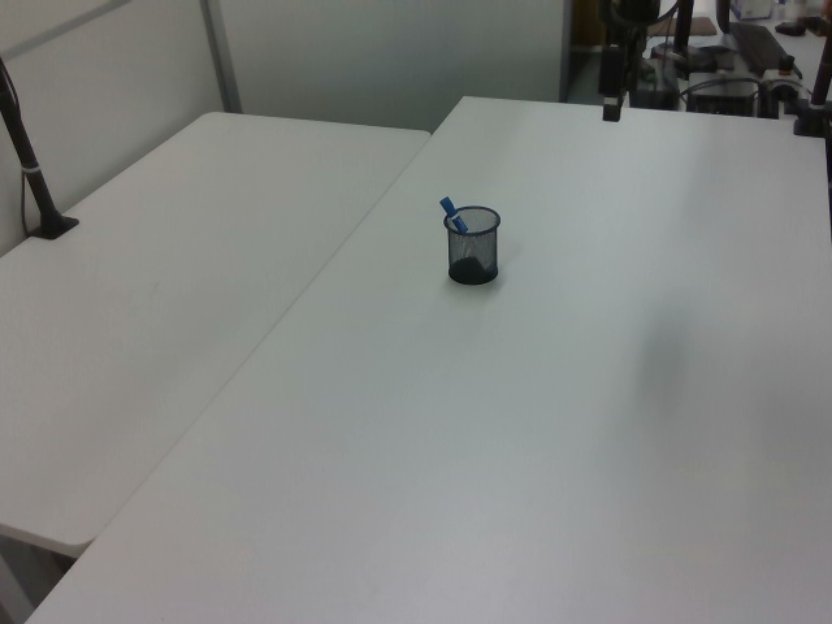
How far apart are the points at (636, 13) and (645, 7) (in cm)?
1.2
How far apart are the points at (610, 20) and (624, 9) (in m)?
0.021
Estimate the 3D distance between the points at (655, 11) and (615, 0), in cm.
5.2
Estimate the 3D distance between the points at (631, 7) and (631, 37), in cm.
4.4
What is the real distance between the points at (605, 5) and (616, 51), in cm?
5.9
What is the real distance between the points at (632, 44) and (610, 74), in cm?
5.6
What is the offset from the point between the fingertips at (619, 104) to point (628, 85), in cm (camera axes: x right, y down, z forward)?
1.8, -3.2, 2.4
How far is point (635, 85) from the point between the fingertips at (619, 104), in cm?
4.5
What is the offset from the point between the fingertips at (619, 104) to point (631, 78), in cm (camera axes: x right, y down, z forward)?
2.0, -3.9, 1.7
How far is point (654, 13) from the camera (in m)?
0.938
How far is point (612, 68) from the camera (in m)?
0.941
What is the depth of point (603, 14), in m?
0.947
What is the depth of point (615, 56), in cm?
93.4
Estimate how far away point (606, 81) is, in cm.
97.7
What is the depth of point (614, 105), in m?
0.985
